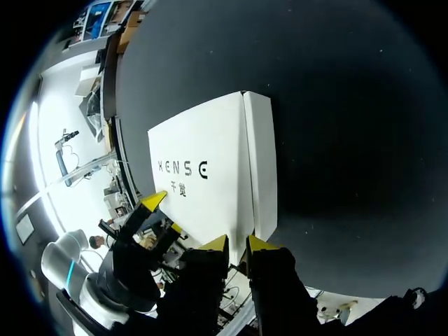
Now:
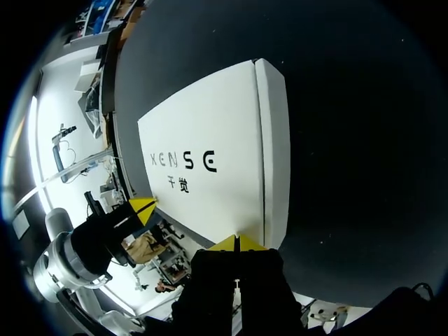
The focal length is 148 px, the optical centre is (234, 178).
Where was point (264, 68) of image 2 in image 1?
[250, 99]
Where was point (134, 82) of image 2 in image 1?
[138, 92]
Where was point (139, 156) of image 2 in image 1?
[146, 161]
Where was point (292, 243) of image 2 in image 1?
[283, 233]
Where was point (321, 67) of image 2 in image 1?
[300, 88]
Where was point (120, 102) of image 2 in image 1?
[124, 109]
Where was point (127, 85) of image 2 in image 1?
[131, 93]
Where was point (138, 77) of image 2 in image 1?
[142, 87]
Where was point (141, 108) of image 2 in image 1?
[147, 116]
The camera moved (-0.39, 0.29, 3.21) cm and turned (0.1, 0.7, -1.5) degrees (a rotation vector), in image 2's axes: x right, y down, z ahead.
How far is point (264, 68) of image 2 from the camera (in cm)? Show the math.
Same point in image 1: (250, 99)
Lens distortion: too large to triangulate
Depth ≈ 6.2 cm
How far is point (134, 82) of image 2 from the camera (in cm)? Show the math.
Same point in image 1: (138, 92)
Lens distortion: too large to triangulate
Depth ≈ 25.4 cm
